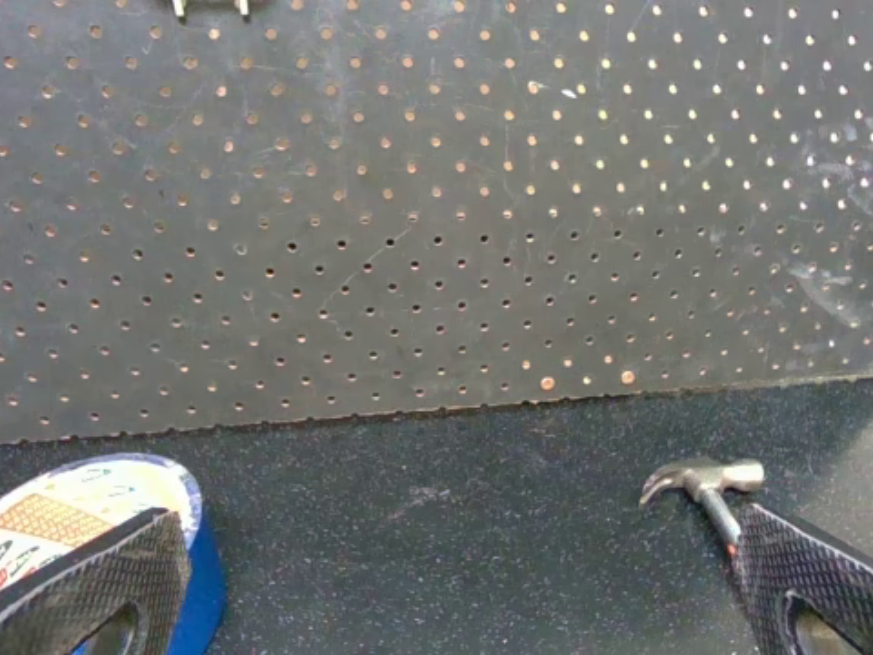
If the camera were centred on the small hammer @ (706,475) and should pan to centre the tape roll @ (79,499), which pan direction would be an error, left or right?
A) right B) left

A

A hand sweeping in sideways from the right side of the frame would come level with which one first, the small hammer @ (706,475) or the tape roll @ (79,499)?
A) the small hammer B) the tape roll

A

